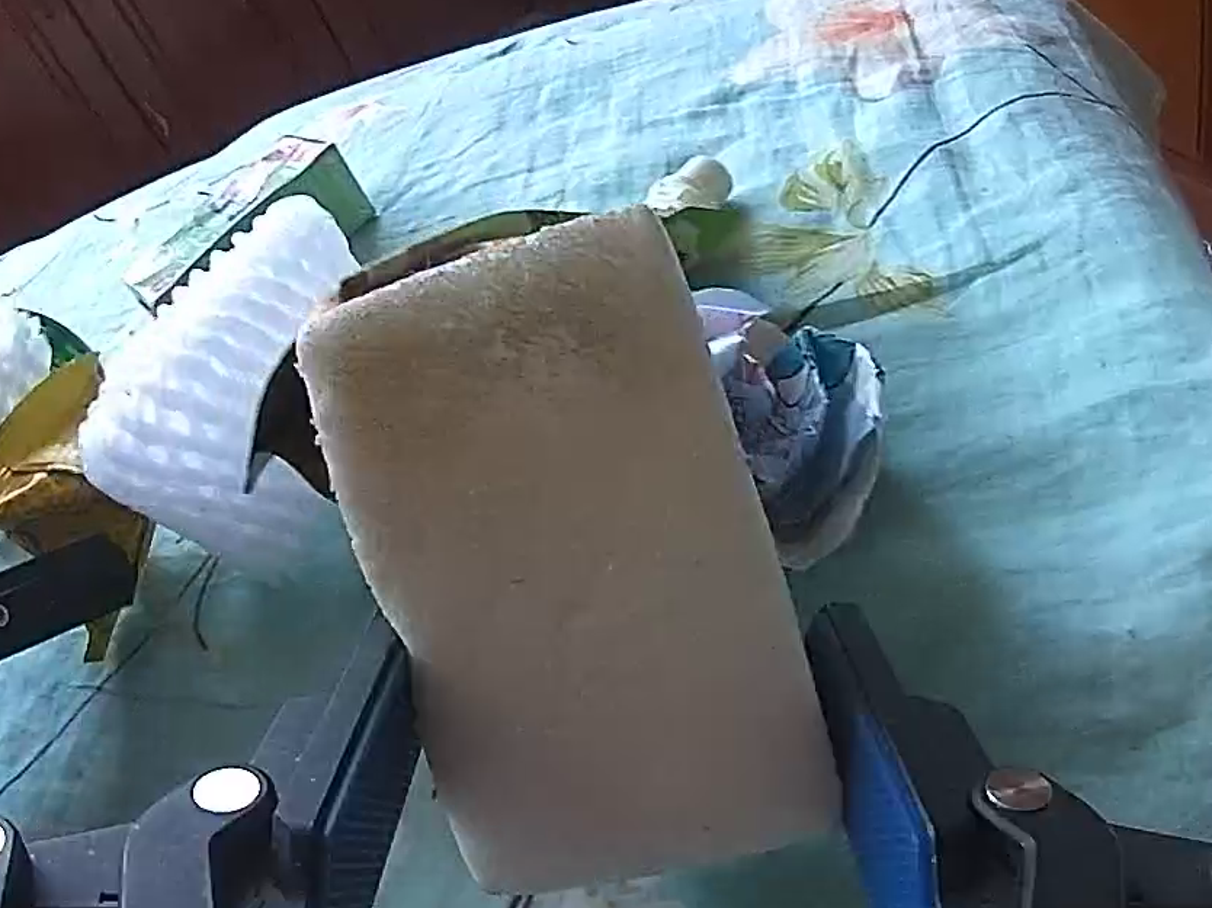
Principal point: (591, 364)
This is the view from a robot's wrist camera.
so where's the crumpled wrapper relative to the camera? x, y, z please, in cm, axes x right, y down, z forward.
Answer: 3.3, 0.7, 14.8
